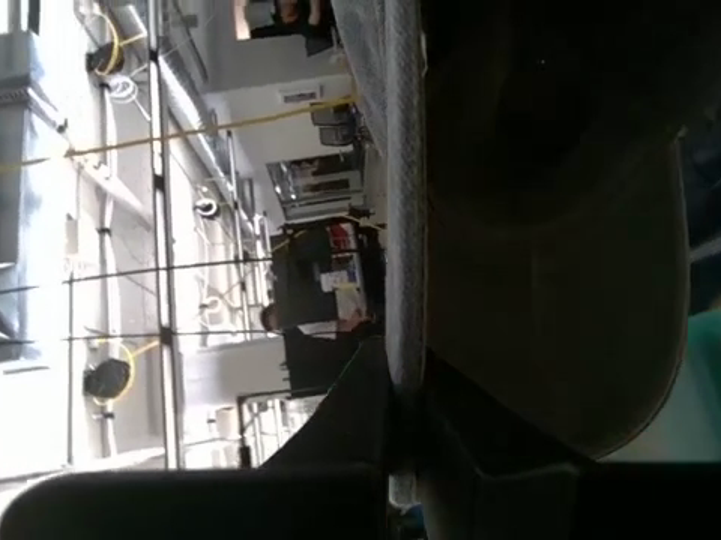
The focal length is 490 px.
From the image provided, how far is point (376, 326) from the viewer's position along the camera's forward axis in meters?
2.889

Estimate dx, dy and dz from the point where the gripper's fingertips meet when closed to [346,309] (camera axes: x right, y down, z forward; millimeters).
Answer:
(-91, 207, 2664)

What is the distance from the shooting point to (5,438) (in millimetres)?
2842

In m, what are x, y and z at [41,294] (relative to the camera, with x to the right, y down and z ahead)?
(-1.882, 0.146, 2.777)

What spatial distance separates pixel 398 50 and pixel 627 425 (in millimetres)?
122

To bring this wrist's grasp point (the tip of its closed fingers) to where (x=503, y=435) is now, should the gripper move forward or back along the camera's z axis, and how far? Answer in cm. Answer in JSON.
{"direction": "back", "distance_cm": 4.5}

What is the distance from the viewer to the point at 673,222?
0.147 meters

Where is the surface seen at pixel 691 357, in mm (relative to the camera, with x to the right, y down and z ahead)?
(248, 66, 370)

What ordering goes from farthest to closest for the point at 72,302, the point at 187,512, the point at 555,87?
1. the point at 72,302
2. the point at 555,87
3. the point at 187,512

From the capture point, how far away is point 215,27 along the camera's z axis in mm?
5133

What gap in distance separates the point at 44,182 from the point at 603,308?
11.381 ft

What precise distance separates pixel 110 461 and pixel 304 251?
2112 millimetres

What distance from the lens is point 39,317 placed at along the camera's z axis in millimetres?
2741

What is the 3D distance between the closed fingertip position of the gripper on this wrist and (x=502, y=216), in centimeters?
6.2

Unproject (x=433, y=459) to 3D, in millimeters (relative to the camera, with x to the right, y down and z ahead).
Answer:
(11, 30, 77)

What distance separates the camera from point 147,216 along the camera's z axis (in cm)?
400.5

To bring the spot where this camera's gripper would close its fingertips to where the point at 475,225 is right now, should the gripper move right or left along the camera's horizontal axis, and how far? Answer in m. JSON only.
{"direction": "right", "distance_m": 0.027}

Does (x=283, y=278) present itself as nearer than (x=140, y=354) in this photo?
Yes

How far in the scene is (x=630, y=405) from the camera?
140 mm

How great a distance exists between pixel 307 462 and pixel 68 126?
13.037 feet

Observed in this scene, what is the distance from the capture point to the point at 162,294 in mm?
3733

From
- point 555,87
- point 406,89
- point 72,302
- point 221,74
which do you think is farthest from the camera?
point 221,74

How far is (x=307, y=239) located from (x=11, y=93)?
197.7 centimetres

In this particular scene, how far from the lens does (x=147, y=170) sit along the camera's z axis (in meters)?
3.985

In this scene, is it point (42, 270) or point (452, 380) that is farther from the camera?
point (42, 270)

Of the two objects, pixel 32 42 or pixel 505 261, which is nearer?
pixel 505 261

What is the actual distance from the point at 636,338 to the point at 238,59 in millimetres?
5672
